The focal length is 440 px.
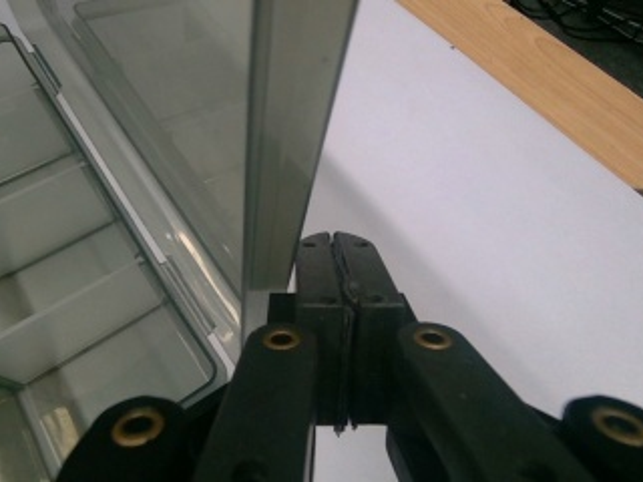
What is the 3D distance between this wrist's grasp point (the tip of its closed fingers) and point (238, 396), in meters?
0.06

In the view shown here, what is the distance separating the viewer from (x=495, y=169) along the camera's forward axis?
9.31 inches

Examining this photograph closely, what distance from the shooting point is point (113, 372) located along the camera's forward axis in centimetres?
16.4

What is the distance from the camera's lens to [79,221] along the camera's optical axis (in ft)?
0.59

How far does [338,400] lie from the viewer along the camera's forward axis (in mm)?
80

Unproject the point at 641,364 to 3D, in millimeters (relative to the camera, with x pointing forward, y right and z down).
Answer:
(194, 137, 53)

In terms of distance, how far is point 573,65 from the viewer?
1.039 feet

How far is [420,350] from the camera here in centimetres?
6.9

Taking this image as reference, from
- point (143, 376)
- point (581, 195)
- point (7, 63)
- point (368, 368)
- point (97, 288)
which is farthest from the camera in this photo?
point (581, 195)

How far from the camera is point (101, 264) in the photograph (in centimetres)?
18.5

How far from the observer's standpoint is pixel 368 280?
0.288ft

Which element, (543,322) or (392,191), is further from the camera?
(392,191)

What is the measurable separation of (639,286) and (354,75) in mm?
182

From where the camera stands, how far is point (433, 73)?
0.27m

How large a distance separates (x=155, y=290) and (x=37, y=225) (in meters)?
0.05

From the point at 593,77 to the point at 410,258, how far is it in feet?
0.72

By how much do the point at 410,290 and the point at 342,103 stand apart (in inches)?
4.52

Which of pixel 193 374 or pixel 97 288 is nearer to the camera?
pixel 97 288

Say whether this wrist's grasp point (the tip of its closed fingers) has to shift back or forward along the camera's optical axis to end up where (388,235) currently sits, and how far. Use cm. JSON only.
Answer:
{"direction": "forward", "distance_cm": 9.8}

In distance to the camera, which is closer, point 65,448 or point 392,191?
point 65,448

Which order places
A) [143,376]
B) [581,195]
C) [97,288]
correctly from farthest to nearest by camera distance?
[581,195] → [143,376] → [97,288]

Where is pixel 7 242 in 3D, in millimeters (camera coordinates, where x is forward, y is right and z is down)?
(162, -122, 0)

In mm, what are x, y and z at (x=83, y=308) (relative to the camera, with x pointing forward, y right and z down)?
(145, -82, 23)

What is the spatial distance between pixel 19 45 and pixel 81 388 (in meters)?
0.15

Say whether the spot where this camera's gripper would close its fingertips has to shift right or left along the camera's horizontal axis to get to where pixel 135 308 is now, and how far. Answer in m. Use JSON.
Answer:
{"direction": "left", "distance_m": 0.075}

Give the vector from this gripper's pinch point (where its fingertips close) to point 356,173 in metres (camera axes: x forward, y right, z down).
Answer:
(0.113, 0.016, -0.041)
